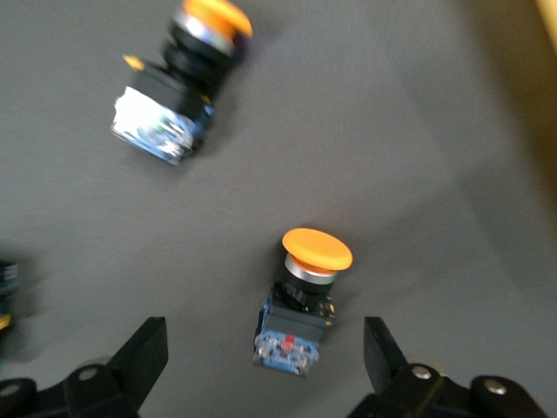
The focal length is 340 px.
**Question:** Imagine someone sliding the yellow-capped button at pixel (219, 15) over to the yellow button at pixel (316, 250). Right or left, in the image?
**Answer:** Right

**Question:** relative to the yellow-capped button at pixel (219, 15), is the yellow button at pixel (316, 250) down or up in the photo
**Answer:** Down

